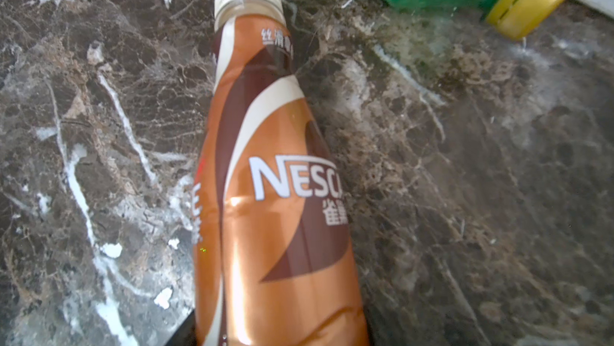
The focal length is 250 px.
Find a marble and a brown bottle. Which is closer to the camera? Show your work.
Marble: pixel (486, 136), depth: about 12.4 cm
Brown bottle: pixel (282, 338), depth: about 5.9 cm
Compare the depths: 5.9 < 12.4
Closer: brown bottle
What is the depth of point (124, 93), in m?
0.155
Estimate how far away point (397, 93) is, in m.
0.134
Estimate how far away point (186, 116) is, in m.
0.147
